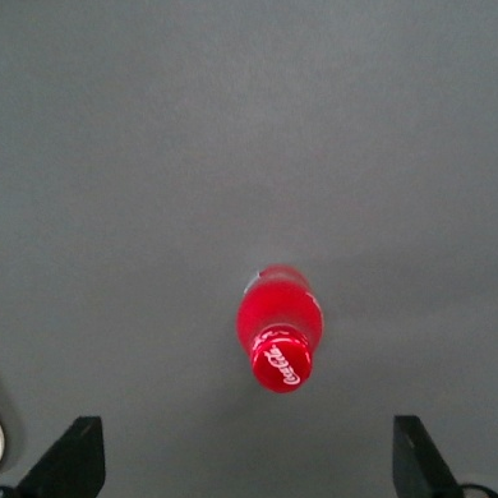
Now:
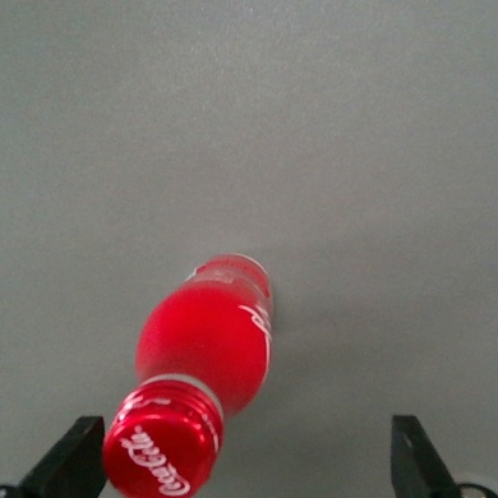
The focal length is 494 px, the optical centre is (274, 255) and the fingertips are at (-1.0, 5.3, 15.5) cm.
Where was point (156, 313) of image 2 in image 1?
[243, 301]
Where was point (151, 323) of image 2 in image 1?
[242, 308]
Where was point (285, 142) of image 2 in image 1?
[321, 170]
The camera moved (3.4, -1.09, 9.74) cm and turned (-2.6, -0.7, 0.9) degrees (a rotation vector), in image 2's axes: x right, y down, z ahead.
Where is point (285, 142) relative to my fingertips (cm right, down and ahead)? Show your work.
Same point in image 1: (321, 170)
Lens distortion: small
Without the rotation = (321, 170) rotated by (2.6, 0.7, -0.9) degrees = (326, 146)
Shift in x = 326 − 285 = 41 px
Pixels from centre = 326 − 274 = 52 px
Depth = (focal length × move right − pixels from centre × move ahead) / shift = (494 × 3.4 − 52 × 9.74) / 41 = (1679.6 − 506.48) / 41 = 1173.12 / 41 = 28.6 cm
Right of the camera = (x − centre x) × depth / focal length = (285 − 274) × 28.6 / 494 = 0.6 cm
Down from the camera = (y − centre y) × depth / focal length = (142 − 255) × 28.6 / 494 = -6.5 cm
Offset = (right, down, depth) − fingertips = (0.6, -6.5, 28.6) − (-1.0, 5.3, 15.5) = (1.6, -11.8, 13.1) cm
If I closed now, would that point be between the fingertips? no
